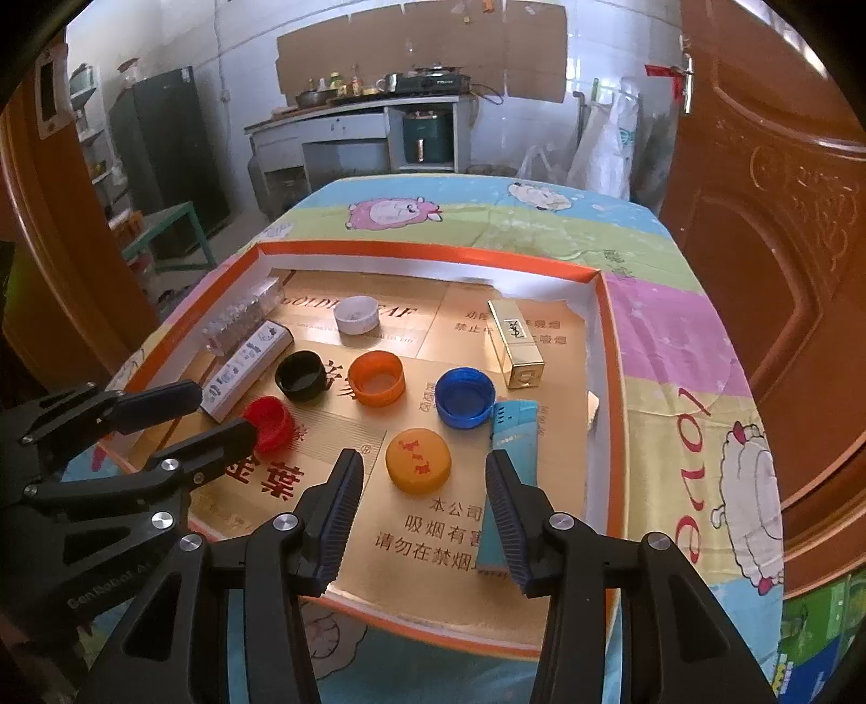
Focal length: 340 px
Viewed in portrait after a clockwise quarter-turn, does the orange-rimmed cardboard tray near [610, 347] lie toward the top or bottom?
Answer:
bottom
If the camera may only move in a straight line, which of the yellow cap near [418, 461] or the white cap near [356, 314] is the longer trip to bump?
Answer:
the white cap
